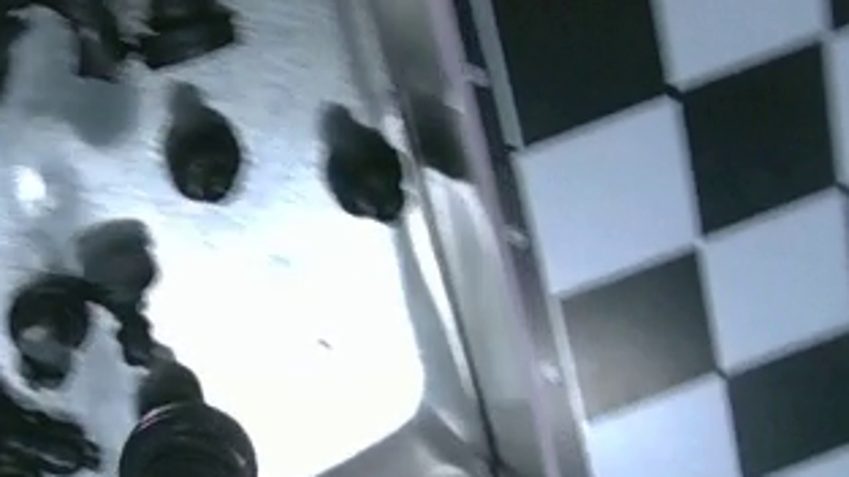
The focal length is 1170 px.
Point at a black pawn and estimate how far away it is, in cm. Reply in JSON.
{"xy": [362, 158], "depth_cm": 22.8}
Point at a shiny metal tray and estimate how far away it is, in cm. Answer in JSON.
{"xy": [345, 321], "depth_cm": 24.6}
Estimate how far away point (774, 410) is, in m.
0.256
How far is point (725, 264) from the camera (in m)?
0.239
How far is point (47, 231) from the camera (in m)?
0.229
